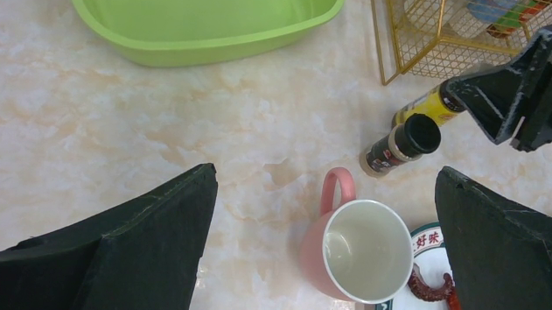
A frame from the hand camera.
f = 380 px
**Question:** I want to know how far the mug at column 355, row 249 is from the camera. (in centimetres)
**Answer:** 38.1 cm

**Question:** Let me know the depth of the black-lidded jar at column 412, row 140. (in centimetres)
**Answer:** 35.9 cm

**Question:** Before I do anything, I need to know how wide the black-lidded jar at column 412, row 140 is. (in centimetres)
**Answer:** 3.5 cm

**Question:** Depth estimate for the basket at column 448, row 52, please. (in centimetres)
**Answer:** 56.5 cm

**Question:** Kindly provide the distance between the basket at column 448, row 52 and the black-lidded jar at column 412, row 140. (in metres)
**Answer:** 0.262 m

